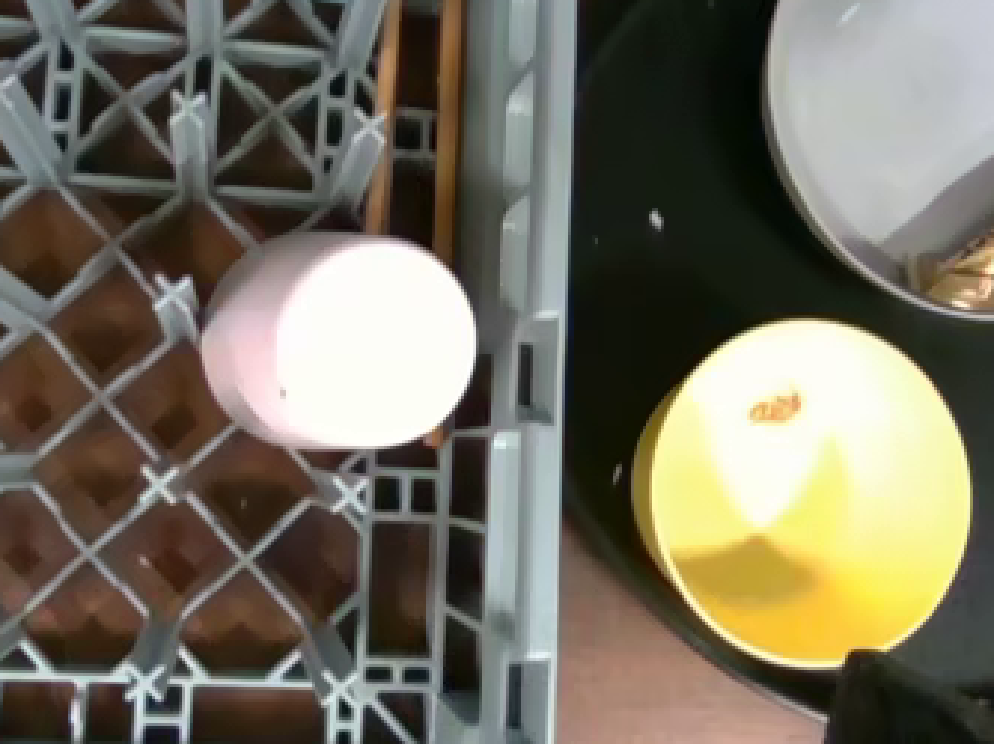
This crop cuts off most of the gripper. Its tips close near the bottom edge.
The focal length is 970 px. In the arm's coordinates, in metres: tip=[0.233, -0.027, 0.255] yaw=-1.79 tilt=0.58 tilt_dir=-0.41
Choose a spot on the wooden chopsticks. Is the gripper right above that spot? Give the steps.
Wooden chopsticks: at (450, 99)
Where the gripper would land: (271, 542)
Offset right in the image ≈ 0.063 m
Offset up in the image ≈ 0.164 m
Image right, in the arm's axes = (cos(yaw), sin(yaw)) = (cos(-1.79), sin(-1.79)) = (-0.217, -0.976)
Image up, in the arm's axes = (-sin(yaw), cos(yaw)) = (0.976, -0.217)
Move = offset right * image right + offset up * image up = 0.063 * (-0.217, -0.976) + 0.164 * (0.976, -0.217) = (0.146, -0.097) m
Target = tip + move = (0.233, -0.027) + (0.146, -0.097) = (0.379, -0.124) m
Length of the move = sqrt(0.146^2 + (-0.097)^2) = 0.175 m
Lined up (within 0.02 m)? 0.175 >= 0.02, so no
